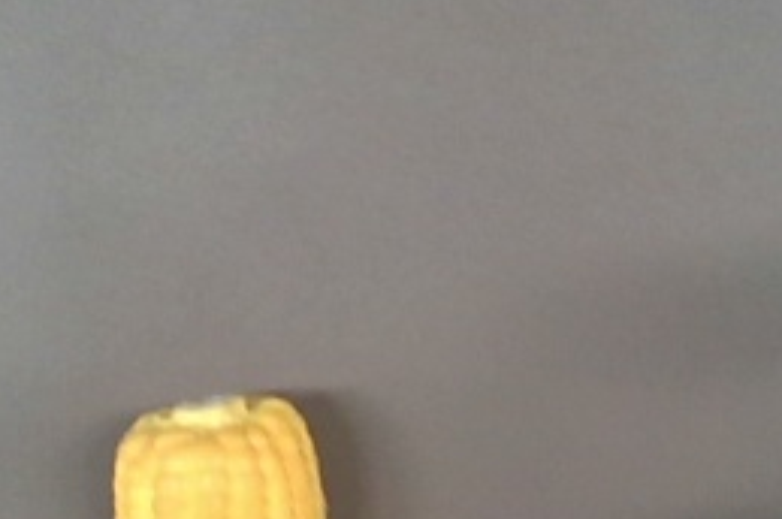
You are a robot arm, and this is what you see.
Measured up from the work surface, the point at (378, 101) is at 0.0 cm.
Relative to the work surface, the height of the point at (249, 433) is 3.7 cm.
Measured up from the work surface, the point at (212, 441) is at 4.0 cm.
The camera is 29.6 cm above the work surface.
